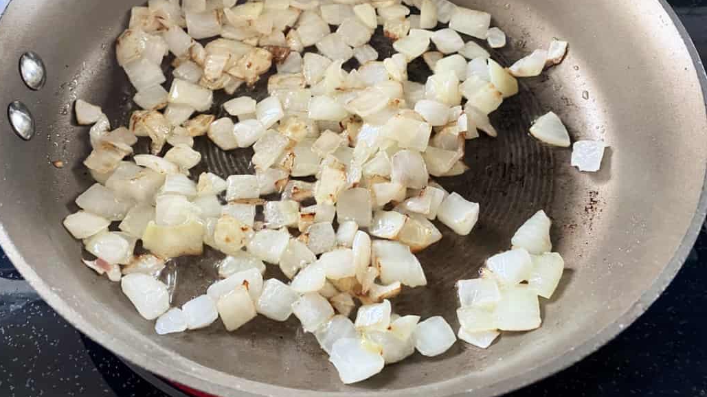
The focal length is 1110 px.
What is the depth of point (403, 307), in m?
0.42
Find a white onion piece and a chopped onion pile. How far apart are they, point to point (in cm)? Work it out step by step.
White onion piece: at (174, 238), depth ≈ 42.6 cm
Chopped onion pile: at (311, 162), depth ≈ 45.4 cm
Offset in the image plane ≈ 6.1 cm
Depth offset = 45.4 - 42.6 = 2.8 cm
Straight-line distance = √(offset in the image plane² + depth offset²) = √(6.1² + 2.8²) = 6.7 cm
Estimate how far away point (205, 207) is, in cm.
44.1
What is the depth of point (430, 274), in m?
0.43
